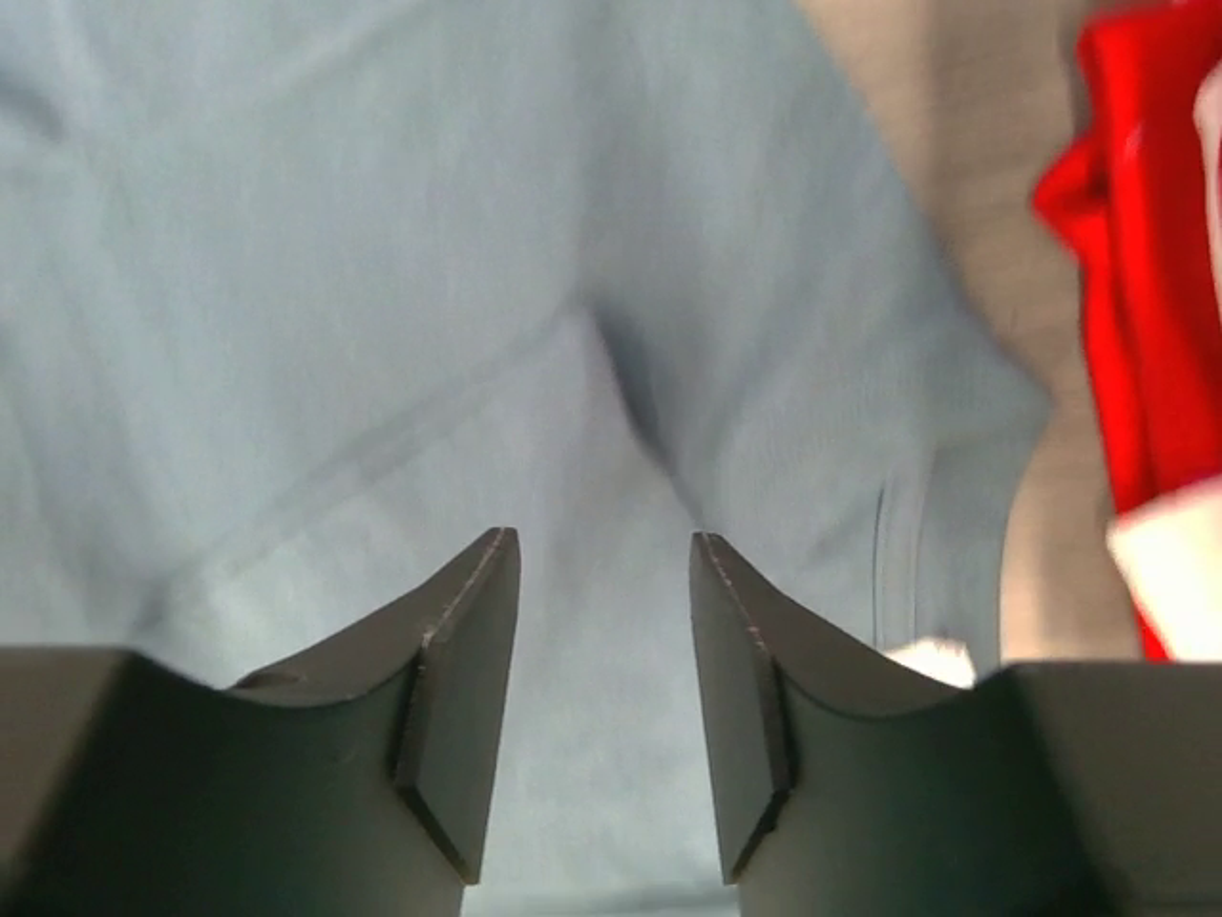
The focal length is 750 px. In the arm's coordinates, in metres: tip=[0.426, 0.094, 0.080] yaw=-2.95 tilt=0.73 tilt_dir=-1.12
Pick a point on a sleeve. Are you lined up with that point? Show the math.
Sleeve: at (833, 411)
Spot straight below the gripper: (653, 485)
Error right in the picture ≈ 0.048 m
Error up in the picture ≈ 0.021 m
Picture right, in the arm's axes = (cos(yaw), sin(yaw)) = (cos(-2.95), sin(-2.95)) = (-0.982, -0.190)
Picture up, in the arm's axes = (-sin(yaw), cos(yaw)) = (0.190, -0.982)
Move = error right × picture right + error up × picture up = 0.048 × (-0.982, -0.190) + 0.021 × (0.190, -0.982) = (-0.043, -0.030) m
Goal = tip + move = (0.426, 0.094) + (-0.043, -0.030) = (0.383, 0.064) m
Distance to move = √((-0.043)² + (-0.030)²) = 0.052 m
Lined up (within 0.02 m)? 0.052 ≥ 0.02, so no
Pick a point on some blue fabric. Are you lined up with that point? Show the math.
Blue fabric: at (375, 281)
Spot straight below the gripper: (653, 485)
Error right in the picture ≈ -0.080 m
Error up in the picture ≈ 0.055 m
Picture right, in the arm's axes = (cos(yaw), sin(yaw)) = (cos(-2.95), sin(-2.95)) = (-0.982, -0.190)
Picture up, in the arm's axes = (-sin(yaw), cos(yaw)) = (0.190, -0.982)
Move = error right × picture right + error up × picture up = -0.080 × (-0.982, -0.190) + 0.055 × (0.190, -0.982) = (0.089, -0.039) m
Goal = tip + move = (0.426, 0.094) + (0.089, -0.039) = (0.515, 0.055) m
Distance to move = √(0.089² + (-0.039)²) = 0.097 m
Lined up (within 0.02 m)? 0.097 ≥ 0.02, so no
